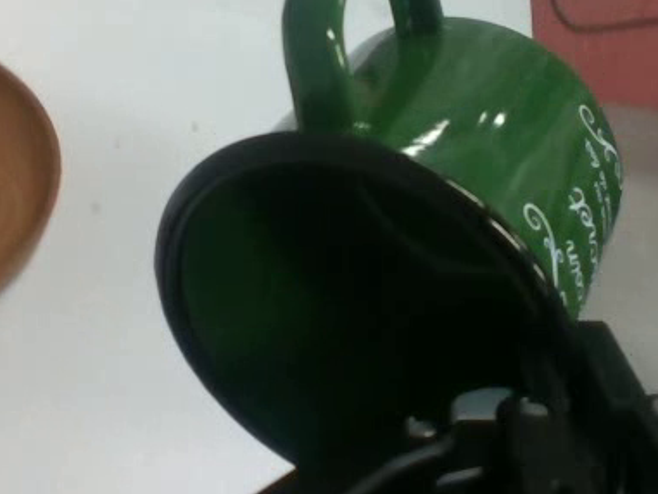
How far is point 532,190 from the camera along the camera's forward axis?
17.4 cm

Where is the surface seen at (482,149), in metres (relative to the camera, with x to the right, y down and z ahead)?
(0.025, -0.016, 0.171)

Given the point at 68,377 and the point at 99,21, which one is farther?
the point at 99,21

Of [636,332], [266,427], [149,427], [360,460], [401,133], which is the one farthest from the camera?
[636,332]

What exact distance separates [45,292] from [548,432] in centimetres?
33.4

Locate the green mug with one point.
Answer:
(417, 208)

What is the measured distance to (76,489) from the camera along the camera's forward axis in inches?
15.39

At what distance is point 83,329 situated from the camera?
42.6 centimetres

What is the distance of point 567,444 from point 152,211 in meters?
0.357

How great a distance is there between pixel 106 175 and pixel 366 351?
27.2cm

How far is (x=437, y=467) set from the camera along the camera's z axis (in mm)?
136

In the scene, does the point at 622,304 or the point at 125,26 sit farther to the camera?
the point at 622,304

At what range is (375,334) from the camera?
0.741ft

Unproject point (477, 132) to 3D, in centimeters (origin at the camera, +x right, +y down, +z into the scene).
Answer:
(2.5, -1.9, 17.4)

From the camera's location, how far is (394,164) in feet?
0.526

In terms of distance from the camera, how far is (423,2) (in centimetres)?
20.5

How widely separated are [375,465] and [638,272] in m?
1.213

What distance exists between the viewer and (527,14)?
594mm
